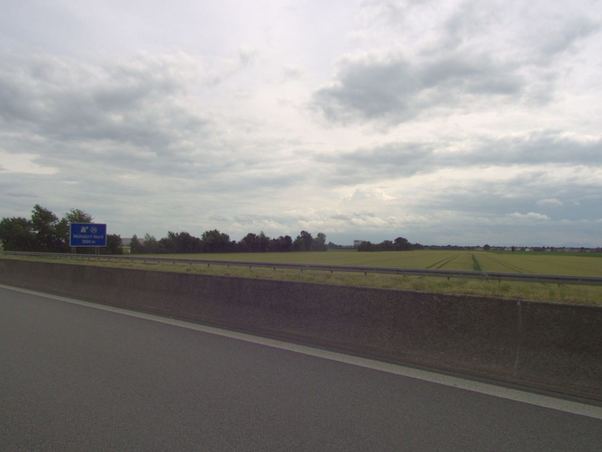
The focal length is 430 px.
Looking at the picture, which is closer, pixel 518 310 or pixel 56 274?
pixel 518 310

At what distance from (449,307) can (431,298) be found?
0.91 ft

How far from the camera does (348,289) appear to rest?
6.05 m

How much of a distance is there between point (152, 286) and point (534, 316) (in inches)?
279

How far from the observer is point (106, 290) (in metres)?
10.1

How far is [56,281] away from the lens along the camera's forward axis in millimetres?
11973

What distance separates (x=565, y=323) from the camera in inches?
176

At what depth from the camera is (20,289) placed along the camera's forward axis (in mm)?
12938

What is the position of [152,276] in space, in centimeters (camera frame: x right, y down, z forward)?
(-320, 106, 900)

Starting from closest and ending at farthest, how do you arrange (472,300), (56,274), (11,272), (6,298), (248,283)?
(472,300) → (248,283) → (6,298) → (56,274) → (11,272)

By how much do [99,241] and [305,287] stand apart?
46159 millimetres

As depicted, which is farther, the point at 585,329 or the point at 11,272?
the point at 11,272

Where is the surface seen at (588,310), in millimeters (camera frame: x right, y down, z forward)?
(2801, 804, 4390)

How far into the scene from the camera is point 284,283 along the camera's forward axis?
6.72m

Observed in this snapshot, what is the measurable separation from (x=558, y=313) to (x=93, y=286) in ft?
32.4

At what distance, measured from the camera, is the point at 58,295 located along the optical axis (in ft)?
37.1

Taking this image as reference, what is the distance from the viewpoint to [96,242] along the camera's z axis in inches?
1826

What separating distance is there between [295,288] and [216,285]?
1.82 m

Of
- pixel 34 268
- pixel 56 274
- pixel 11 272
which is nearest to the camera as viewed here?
pixel 56 274

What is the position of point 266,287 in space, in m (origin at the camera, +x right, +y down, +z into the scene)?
(-0.57, 0.97, 6.95)

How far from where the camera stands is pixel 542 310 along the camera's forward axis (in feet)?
15.2

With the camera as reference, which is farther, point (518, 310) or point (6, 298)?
point (6, 298)

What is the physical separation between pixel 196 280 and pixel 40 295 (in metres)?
6.24
